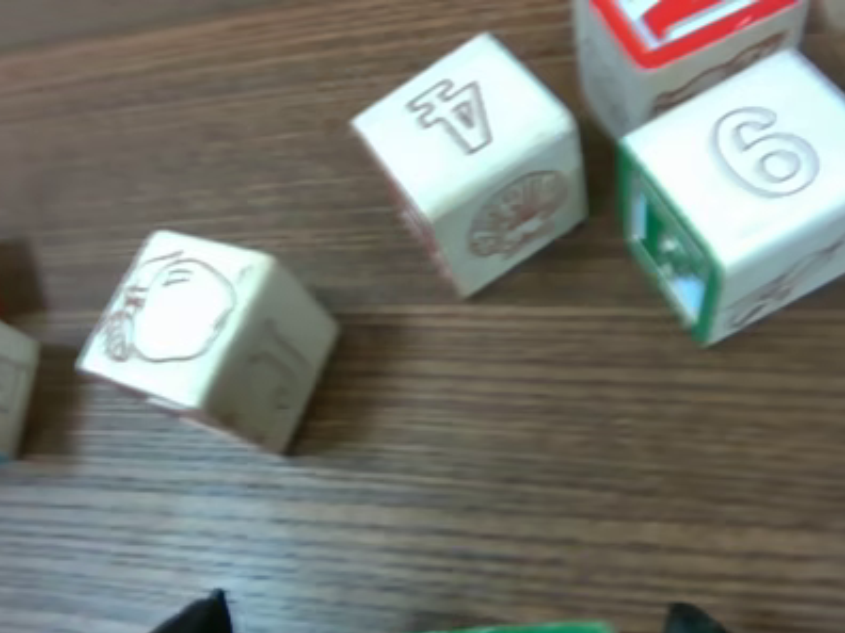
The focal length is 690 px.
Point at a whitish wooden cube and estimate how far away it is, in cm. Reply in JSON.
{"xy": [468, 137], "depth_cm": 11.9}
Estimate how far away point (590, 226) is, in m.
0.143
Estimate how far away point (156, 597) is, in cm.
14.0
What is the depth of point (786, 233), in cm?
10.0
